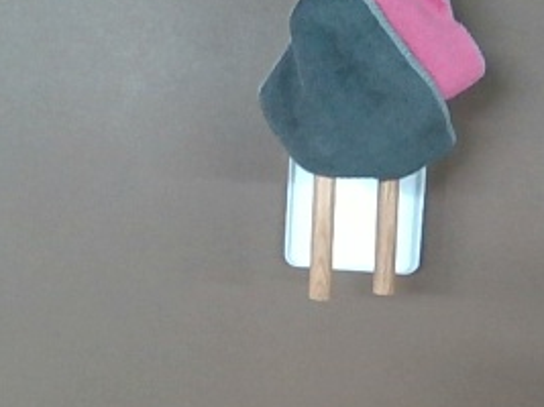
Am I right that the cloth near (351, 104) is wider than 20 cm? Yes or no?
no
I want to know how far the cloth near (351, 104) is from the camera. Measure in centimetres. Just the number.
48.1
